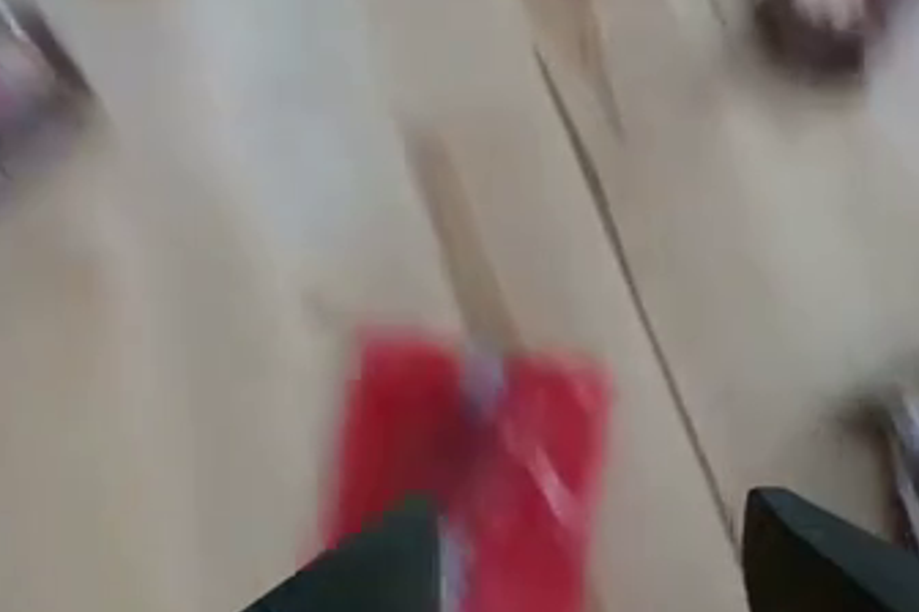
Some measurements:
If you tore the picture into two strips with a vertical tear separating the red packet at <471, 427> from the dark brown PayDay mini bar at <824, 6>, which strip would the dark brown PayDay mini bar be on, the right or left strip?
right
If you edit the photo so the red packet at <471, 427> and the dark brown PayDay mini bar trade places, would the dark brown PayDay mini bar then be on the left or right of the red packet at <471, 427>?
left
